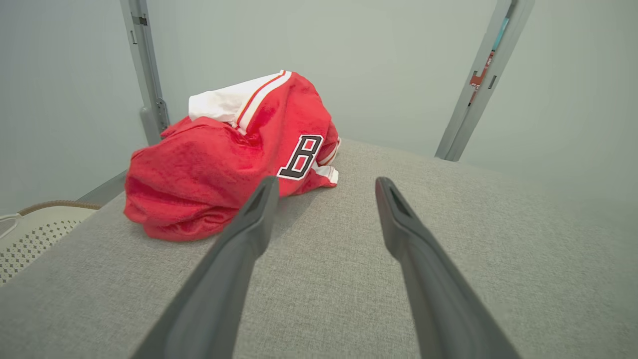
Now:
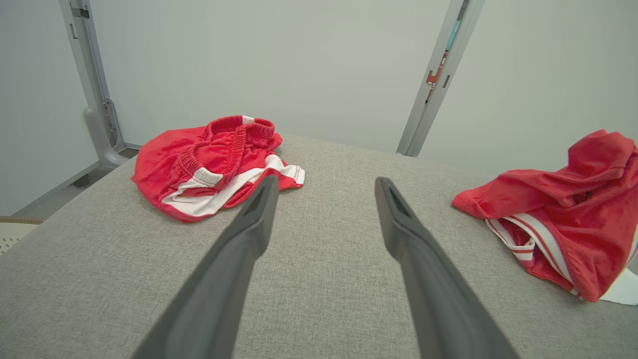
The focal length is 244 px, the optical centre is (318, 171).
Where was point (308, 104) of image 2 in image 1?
[344, 106]
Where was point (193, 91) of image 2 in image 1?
hidden
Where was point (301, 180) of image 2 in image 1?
[335, 180]
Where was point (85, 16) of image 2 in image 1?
[144, 23]
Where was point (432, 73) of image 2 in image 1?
[477, 73]
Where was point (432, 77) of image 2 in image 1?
[476, 77]
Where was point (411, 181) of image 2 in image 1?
[451, 187]
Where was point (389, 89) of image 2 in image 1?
[429, 90]
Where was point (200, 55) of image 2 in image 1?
[243, 59]
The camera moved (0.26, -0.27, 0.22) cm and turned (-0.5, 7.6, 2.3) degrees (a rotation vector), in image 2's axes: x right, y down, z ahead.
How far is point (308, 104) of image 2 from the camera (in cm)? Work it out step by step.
In image 1: (344, 106)
Lens distortion: small
Corrected for the turn = (344, 106) rotated by (0.5, -7.6, -2.3) degrees = (309, 104)
Parallax in x = 309 − 308 = 1 px, too small to triangulate
Estimated depth ≈ 73.5 cm
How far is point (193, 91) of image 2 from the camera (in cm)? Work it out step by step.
In image 1: hidden, so can't triangulate
Estimated depth ≈ 74.4 cm
